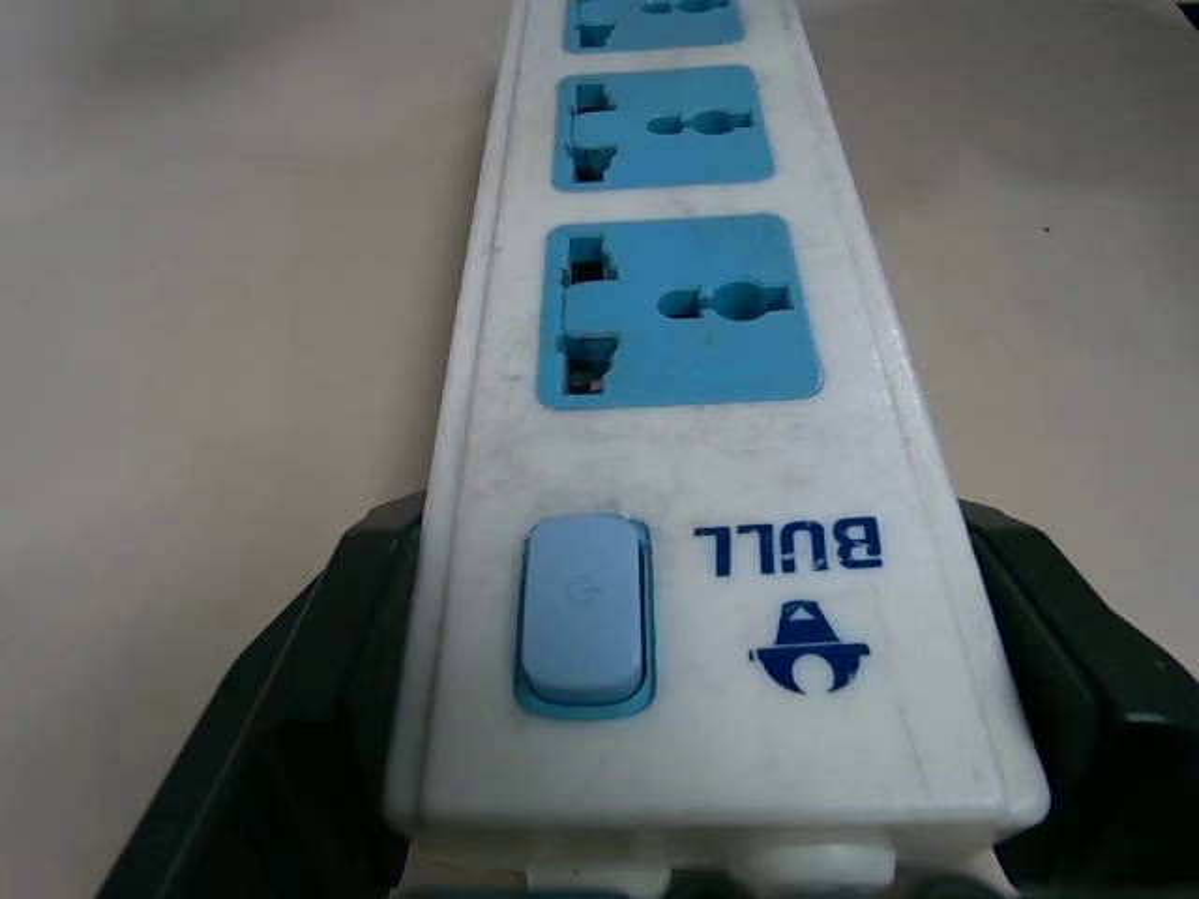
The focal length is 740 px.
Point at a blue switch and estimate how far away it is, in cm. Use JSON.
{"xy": [589, 613], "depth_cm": 6.6}
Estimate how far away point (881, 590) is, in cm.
6.8
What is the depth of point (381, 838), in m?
0.06
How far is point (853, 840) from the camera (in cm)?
6.1
